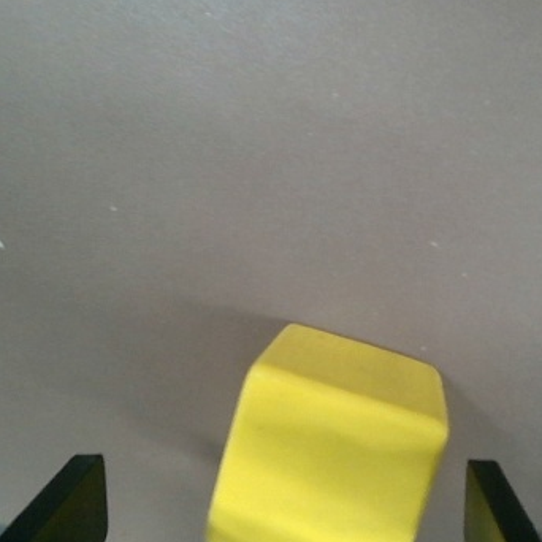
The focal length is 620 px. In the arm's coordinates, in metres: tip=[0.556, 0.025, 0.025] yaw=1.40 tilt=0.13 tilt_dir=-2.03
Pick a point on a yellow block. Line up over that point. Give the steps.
Yellow block: at (328, 479)
Going straight down, the gripper lands at: (291, 474)
Gap right in the image ≈ 0.013 m
Gap up in the image ≈ 0.008 m
Image right, in the arm's axes = (cos(yaw), sin(yaw)) = (cos(1.40), sin(1.40)) = (0.170, 0.985)
Image up, in the arm's axes = (-sin(yaw), cos(yaw)) = (-0.985, 0.170)
Move = gap right * image right + gap up * image up = 0.013 * (0.170, 0.985) + 0.008 * (-0.985, 0.170) = (-0.006, 0.014) m
Target = tip + move = (0.556, 0.025) + (-0.006, 0.014) = (0.550, 0.039) m
Length of the move = sqrt((-0.006)^2 + 0.014^2) = 0.015 m
Lined up before the move (within 0.02 m)? 0.015 < 0.02, so yes
